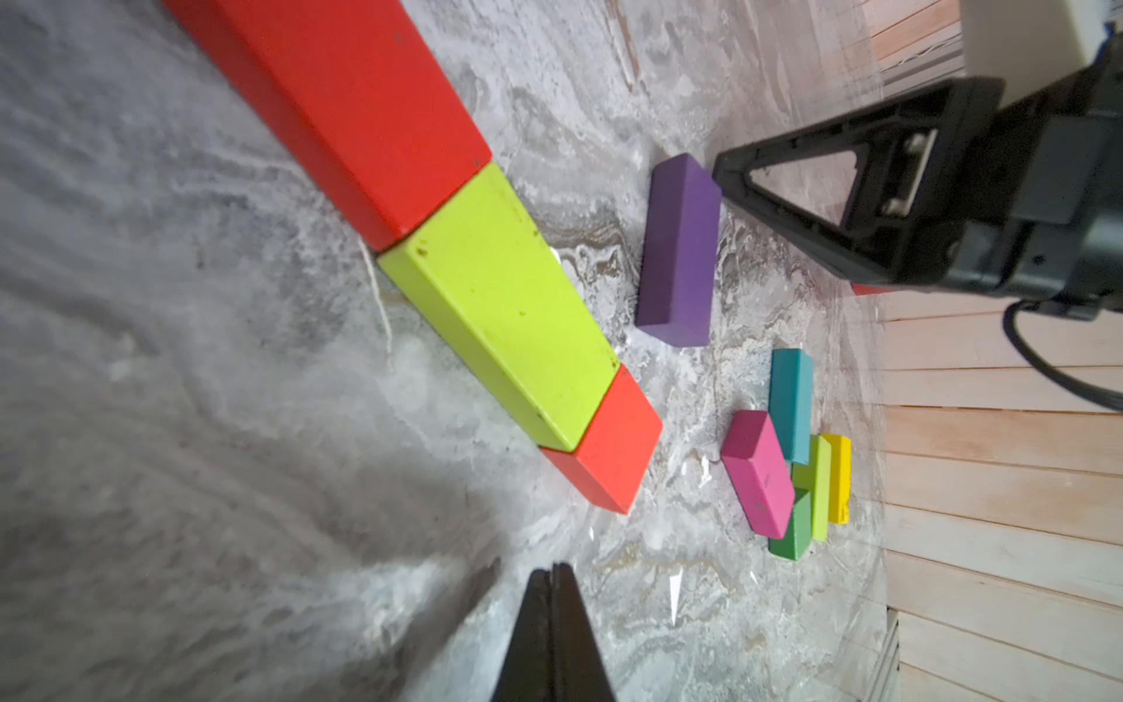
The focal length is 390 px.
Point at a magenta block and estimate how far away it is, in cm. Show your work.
Position in the image: (754, 461)
Edge pixels: (737, 412), (782, 538)
Apparent size = sqrt((782 - 737)^2 + (538 - 412)^2) = 134 px
True size: about 6.4 cm
Distance from the camera = focal length * true size / apparent size = 390 * 6.4 / 134 = 18.6 cm
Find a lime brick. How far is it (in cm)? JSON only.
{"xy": [477, 271], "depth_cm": 8.0}
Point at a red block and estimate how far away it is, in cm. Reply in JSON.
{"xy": [333, 66], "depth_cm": 6.3}
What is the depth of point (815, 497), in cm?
23.9
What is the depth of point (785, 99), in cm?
25.5
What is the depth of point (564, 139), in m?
0.12
